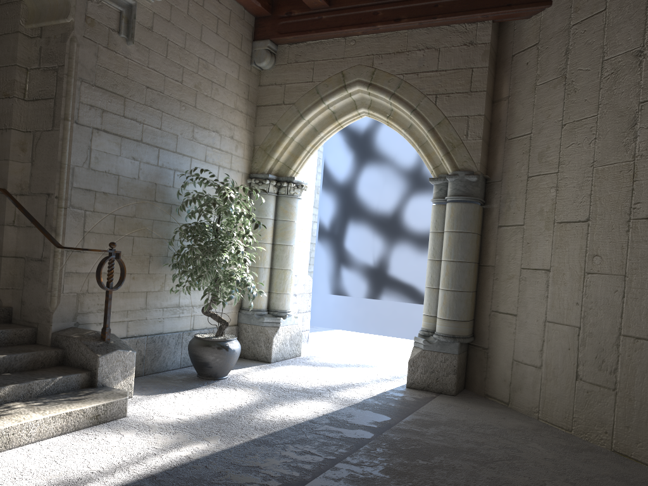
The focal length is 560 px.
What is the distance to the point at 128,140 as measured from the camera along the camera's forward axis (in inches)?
155

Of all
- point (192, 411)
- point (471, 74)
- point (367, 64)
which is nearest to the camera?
point (192, 411)

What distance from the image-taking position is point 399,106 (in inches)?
184

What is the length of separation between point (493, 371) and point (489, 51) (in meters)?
2.49

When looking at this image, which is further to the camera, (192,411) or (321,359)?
(321,359)

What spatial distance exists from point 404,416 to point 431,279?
1.38 m

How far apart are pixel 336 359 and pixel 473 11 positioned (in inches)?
131

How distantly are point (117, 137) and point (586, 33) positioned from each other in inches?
127

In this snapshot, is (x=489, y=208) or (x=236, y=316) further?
(x=236, y=316)

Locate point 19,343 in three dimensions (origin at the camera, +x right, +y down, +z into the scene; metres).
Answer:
(-1.87, 0.45, 3.44)

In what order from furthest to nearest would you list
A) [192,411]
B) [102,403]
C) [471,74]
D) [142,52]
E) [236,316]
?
[236,316] → [471,74] → [142,52] → [192,411] → [102,403]

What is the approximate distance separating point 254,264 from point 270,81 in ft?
5.60

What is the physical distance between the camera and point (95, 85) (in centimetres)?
364

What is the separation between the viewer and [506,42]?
451 cm

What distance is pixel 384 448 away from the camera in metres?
2.99

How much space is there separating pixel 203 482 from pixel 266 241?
311cm

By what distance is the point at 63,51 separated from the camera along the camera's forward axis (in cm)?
350

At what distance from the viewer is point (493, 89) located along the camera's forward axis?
15.1ft

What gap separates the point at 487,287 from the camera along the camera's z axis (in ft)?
14.8

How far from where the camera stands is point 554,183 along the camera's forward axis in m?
3.88

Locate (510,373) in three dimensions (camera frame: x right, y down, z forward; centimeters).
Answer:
(139, 77, 416)

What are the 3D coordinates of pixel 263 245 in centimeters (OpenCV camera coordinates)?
(-56, -22, 524)

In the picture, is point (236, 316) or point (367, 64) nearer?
point (367, 64)
